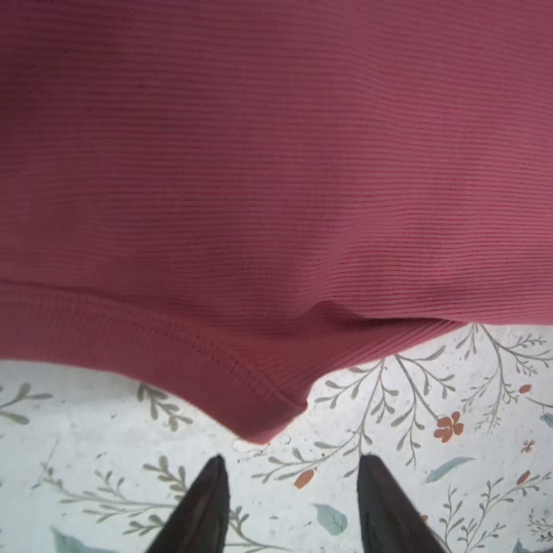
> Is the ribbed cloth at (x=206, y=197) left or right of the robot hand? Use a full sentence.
Compared with the jaws, the ribbed cloth at (x=206, y=197) is off to the left.
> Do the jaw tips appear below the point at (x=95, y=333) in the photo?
Yes.
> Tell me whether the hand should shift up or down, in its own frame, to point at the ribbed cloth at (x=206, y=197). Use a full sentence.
In the gripper's frame, the vertical direction toward the ribbed cloth at (x=206, y=197) is up.
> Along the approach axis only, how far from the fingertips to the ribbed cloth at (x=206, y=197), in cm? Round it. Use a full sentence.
The along-axis distance from the fingertips to the ribbed cloth at (x=206, y=197) works out to 3 cm.
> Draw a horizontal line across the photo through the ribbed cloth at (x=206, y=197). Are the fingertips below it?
Yes.
